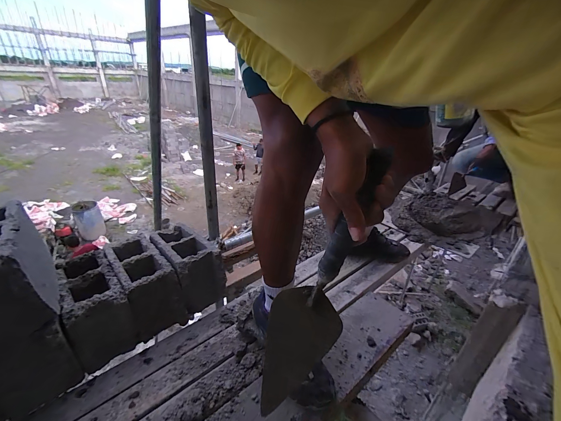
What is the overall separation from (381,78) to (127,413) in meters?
0.74

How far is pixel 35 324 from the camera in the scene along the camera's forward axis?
0.50 m

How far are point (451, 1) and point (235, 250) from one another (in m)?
1.04

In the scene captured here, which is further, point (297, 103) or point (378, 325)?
point (378, 325)

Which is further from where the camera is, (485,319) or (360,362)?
(485,319)

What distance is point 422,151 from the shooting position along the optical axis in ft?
2.21

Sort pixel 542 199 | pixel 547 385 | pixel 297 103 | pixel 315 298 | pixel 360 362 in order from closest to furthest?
pixel 542 199
pixel 297 103
pixel 315 298
pixel 360 362
pixel 547 385

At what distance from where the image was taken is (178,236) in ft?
2.90

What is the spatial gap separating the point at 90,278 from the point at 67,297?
0.240ft

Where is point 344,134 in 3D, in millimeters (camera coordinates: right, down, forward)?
(74, -88, 293)

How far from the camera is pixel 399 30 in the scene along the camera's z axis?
0.506 feet

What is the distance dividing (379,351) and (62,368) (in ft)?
2.41

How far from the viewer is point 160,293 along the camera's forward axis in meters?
0.66

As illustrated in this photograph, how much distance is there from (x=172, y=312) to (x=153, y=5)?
937mm

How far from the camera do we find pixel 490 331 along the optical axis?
1.15 metres

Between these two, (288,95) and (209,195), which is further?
(209,195)

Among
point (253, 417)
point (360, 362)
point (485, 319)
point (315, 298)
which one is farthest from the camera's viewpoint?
point (485, 319)

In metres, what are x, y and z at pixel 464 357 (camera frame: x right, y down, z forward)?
(0.951, 0.762, 1.314)

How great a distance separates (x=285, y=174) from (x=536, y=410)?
89.4 centimetres

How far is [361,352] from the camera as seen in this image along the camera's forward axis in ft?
2.16

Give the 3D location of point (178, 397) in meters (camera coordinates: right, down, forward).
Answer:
(-0.224, 0.413, 0.559)

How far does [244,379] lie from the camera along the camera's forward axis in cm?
59.3

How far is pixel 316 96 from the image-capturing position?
303 millimetres
